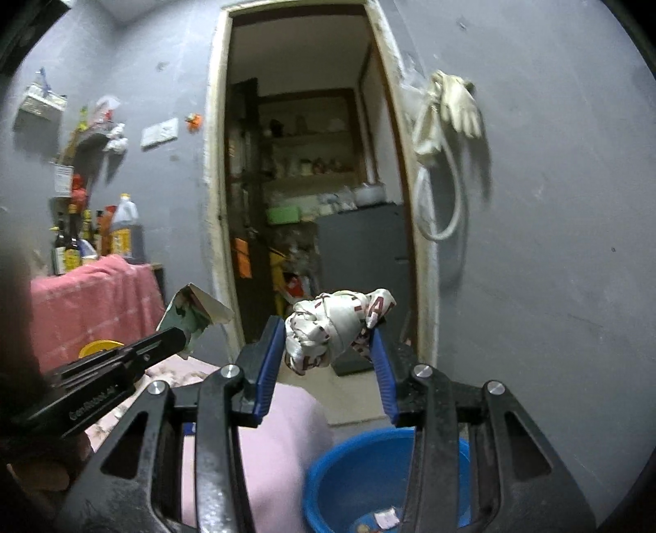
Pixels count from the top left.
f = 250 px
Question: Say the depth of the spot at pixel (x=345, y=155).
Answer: Approx. 2.042 m

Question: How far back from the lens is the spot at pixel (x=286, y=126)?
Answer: Approx. 2.001 m

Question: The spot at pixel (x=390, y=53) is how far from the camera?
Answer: Approx. 0.762 m

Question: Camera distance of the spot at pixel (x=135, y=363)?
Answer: Approx. 0.104 m

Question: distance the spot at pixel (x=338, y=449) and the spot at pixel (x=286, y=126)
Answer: Approx. 2.272 m

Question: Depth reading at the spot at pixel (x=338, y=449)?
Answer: Approx. 0.343 m

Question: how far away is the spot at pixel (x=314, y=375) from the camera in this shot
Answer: Approx. 1.318 m

